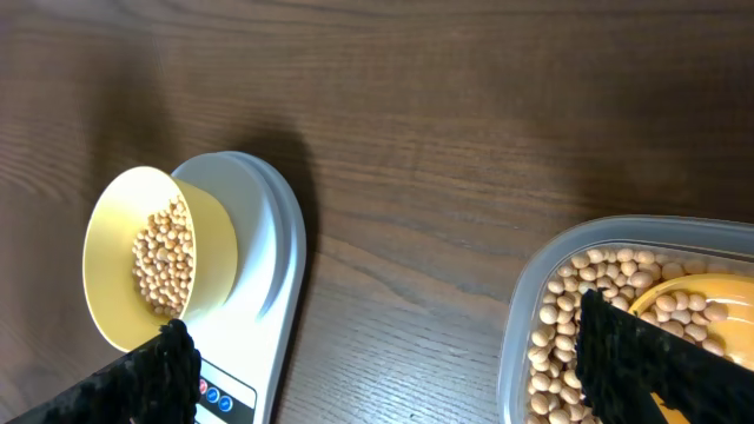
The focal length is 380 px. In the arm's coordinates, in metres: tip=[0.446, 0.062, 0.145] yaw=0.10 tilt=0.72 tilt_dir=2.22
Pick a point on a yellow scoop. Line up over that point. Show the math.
Yellow scoop: at (739, 316)
Spot straight below the gripper: (478, 306)
Gap right in the image: about 0.103 m
Gap up in the image: about 0.005 m, after correcting for the viewing angle (in raw pixels, the point is below the landing spot)
Image right, in the arm's axes = (cos(yaw), sin(yaw)) = (cos(0.10), sin(0.10)) = (0.995, 0.100)
Image up, in the arm's axes = (-sin(yaw), cos(yaw)) = (-0.100, 0.995)
Move = gap right * image right + gap up * image up = 0.103 * (0.995, 0.100) + 0.005 * (-0.100, 0.995) = (0.102, 0.015) m
New position = tip + move = (0.446, 0.062) + (0.102, 0.015) = (0.548, 0.077) m
Length of the move = sqrt(0.102^2 + 0.015^2) = 0.103 m
Already lined up (within 0.02 m)? 0.103 >= 0.02, so no
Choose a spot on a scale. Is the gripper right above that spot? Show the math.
Scale: at (284, 249)
Spot straight below the gripper: (478, 306)
Gap right in the image: about -0.124 m
Gap up in the image: about 0.035 m
Image right, in the arm's axes = (cos(yaw), sin(yaw)) = (cos(0.10), sin(0.10)) = (0.995, 0.100)
Image up, in the arm's axes = (-sin(yaw), cos(yaw)) = (-0.100, 0.995)
Move = gap right * image right + gap up * image up = -0.124 * (0.995, 0.100) + 0.035 * (-0.100, 0.995) = (-0.127, 0.022) m
New position = tip + move = (0.446, 0.062) + (-0.127, 0.022) = (0.319, 0.084) m
Length of the move = sqrt((-0.127)^2 + 0.022^2) = 0.129 m
Lined up (within 0.02 m)? 0.129 >= 0.02, so no
